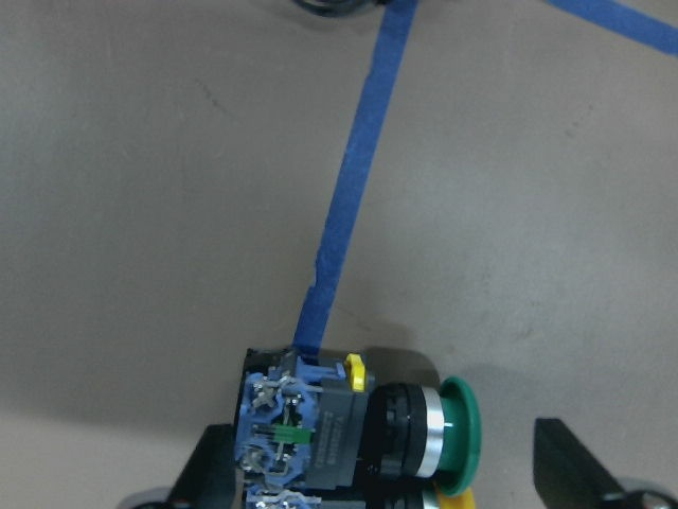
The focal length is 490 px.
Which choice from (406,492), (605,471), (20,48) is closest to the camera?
(605,471)

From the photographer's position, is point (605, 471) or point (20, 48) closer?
point (605, 471)

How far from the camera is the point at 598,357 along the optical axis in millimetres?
198

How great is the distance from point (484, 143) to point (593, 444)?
13.4 centimetres

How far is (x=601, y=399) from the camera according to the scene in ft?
0.661

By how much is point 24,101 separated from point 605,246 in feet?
0.682

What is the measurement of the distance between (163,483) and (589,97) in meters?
0.208

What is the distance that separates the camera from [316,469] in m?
0.161

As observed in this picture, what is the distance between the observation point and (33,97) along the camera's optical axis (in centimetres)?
14.9

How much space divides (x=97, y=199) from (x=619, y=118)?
0.613ft

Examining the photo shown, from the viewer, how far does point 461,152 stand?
0.175 m

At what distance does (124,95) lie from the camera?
0.153m

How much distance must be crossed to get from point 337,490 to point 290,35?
15.1 cm

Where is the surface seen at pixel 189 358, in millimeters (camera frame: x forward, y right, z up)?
(170, -53, -35)

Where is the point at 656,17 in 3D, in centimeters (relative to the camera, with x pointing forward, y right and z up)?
(18.0, 11.6, 8.8)

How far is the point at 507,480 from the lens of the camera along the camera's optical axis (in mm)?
200

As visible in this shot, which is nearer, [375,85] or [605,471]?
[605,471]

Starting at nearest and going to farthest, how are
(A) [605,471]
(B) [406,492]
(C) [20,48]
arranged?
(A) [605,471], (C) [20,48], (B) [406,492]

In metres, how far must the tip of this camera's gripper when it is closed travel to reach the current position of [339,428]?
0.013

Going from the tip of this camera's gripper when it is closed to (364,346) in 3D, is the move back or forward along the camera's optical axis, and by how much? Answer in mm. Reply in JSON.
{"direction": "forward", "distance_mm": 20}

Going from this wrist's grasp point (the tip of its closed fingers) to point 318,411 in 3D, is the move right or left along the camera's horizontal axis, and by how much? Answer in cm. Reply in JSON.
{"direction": "left", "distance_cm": 2.0}

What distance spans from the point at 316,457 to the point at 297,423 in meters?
0.014

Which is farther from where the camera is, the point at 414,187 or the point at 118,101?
the point at 414,187

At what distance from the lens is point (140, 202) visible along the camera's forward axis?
0.159 metres

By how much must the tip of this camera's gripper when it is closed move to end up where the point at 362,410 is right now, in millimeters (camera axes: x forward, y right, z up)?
(2, -6, 7)

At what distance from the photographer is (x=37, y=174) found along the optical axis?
153mm

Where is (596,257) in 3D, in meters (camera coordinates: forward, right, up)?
(0.191, 0.099, 0.000)
